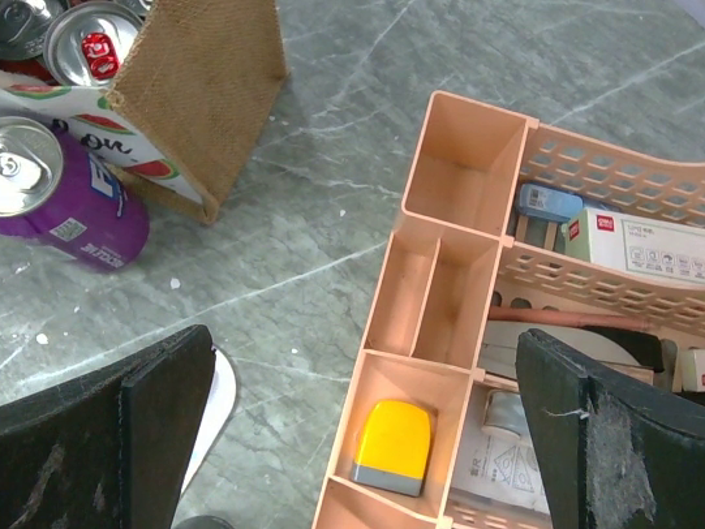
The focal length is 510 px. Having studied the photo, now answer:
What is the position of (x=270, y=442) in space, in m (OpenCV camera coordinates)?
(-0.056, 0.122, 0.352)

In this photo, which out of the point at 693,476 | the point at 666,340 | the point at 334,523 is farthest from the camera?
the point at 666,340

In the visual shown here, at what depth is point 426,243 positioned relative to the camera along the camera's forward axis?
1.113 ft

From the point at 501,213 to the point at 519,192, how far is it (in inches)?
3.36

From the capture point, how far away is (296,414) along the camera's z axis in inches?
14.04

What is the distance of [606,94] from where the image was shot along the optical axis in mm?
421

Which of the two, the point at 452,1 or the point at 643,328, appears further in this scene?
the point at 452,1

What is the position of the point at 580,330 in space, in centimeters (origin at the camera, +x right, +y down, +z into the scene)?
(16.0, 4.6, 34.9)

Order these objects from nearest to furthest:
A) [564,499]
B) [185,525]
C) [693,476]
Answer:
[693,476] < [564,499] < [185,525]

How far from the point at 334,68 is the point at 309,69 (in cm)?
2.0

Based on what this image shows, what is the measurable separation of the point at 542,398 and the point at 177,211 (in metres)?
0.321

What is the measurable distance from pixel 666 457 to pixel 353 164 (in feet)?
1.136

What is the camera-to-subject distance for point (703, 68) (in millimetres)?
431

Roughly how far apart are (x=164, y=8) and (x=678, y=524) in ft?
0.900

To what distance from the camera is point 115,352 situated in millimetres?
361

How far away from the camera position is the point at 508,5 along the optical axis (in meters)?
0.435

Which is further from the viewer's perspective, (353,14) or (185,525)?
(353,14)

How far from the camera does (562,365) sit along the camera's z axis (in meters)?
0.112

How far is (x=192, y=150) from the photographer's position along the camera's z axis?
1.033 ft

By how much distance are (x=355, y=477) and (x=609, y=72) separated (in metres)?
0.384

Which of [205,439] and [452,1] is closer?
[205,439]

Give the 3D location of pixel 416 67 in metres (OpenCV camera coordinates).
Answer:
(0.053, -0.161, 0.419)

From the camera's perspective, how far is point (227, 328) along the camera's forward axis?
36.7cm
